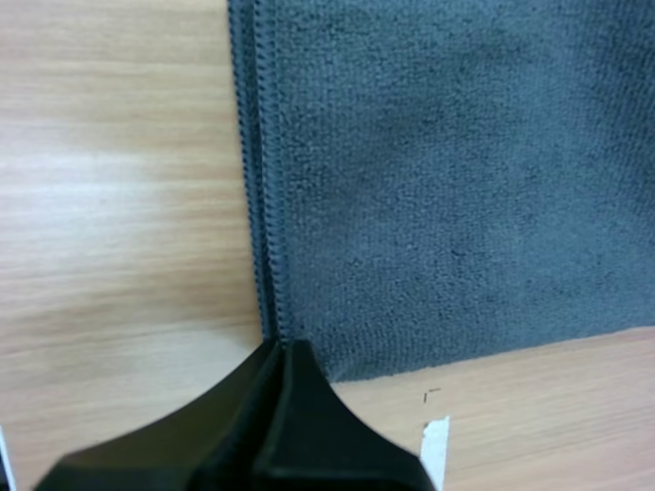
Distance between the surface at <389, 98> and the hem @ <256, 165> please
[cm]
Roughly 4.3 centimetres.
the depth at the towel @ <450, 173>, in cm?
Roughly 12.8 centimetres.
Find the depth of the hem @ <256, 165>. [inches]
Roughly 4.5 inches.
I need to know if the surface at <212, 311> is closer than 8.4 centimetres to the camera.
No.
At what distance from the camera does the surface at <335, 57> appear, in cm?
Roughly 10.8 centimetres.
